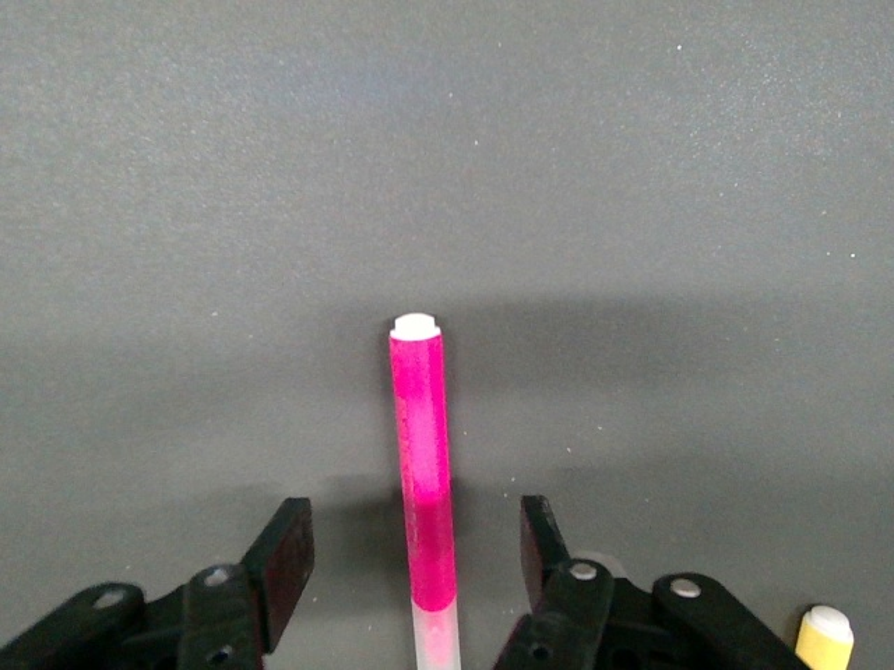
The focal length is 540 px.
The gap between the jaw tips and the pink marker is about 2.6 cm.
